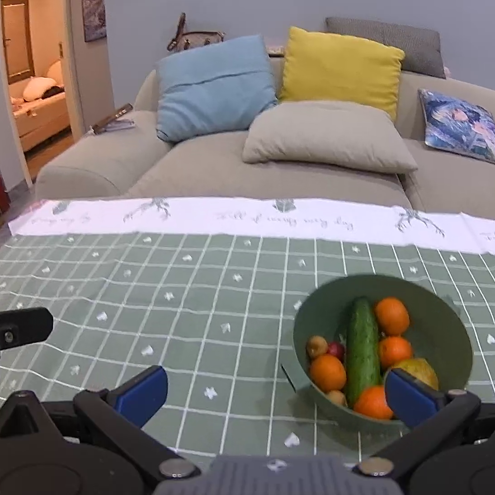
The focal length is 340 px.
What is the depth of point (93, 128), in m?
0.910
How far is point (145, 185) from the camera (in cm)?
79.6
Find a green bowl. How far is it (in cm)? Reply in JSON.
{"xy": [436, 334], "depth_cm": 37.0}
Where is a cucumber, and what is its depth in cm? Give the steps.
Pixel: (361, 355)
Edges: (346, 352), (378, 353)
Apparent size = √((378 − 346)² + (353 − 352)²) = 32 px
Physical size ≈ 3.5 cm
Distance = focal length × physical size / apparent size = 340 × 3.5 / 32 = 37.2 cm
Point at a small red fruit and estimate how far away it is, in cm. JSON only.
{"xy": [336, 348], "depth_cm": 38.3}
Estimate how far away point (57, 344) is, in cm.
39.8
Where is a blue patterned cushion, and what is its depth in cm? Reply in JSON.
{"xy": [459, 126], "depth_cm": 93.1}
